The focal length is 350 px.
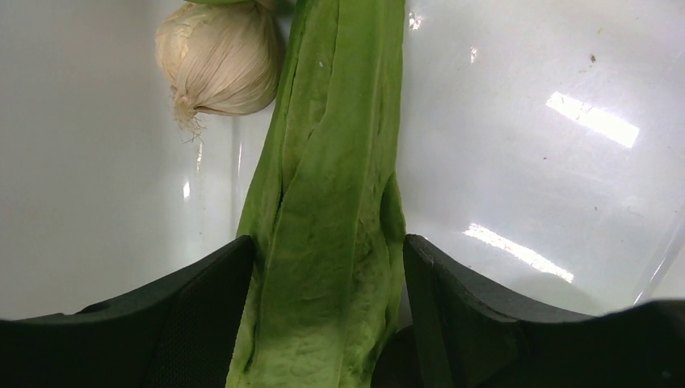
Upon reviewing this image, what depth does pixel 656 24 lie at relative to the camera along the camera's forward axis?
0.121 meters

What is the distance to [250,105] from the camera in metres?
0.134

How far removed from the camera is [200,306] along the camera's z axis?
0.302ft

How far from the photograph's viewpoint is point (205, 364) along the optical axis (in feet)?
0.312

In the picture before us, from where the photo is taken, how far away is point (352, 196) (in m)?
0.116

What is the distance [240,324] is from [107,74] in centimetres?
10.6

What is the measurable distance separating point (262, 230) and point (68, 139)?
0.254 feet

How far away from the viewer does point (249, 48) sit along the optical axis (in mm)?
121

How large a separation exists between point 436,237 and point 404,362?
0.190 ft

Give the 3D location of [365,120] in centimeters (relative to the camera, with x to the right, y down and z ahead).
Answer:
(0.6, -2.5, 11.3)

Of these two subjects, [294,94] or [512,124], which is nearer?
[294,94]

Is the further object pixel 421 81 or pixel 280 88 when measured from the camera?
pixel 421 81

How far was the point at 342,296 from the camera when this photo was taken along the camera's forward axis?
12.3cm

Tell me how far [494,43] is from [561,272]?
107 mm

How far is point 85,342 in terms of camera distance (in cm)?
5.1

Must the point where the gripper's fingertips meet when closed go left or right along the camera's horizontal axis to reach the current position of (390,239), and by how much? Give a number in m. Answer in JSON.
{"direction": "right", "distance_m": 0.025}

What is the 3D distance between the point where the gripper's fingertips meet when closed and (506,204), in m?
0.080

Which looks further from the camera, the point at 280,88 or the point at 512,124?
the point at 512,124

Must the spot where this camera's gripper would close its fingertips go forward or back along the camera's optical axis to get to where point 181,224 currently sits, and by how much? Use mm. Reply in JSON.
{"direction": "forward", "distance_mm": 40}

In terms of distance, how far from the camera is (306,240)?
0.387 feet

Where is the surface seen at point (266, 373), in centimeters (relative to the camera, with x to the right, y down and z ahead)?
(-2.9, 6.3, 12.6)

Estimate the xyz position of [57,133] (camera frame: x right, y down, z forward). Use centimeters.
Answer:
(-10.0, -2.2, 12.0)

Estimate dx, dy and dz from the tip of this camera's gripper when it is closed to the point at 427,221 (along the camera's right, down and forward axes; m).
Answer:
(0.046, -0.007, 0.017)

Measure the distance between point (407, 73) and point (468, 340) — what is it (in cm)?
10.7

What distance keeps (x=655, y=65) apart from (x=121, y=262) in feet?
0.763
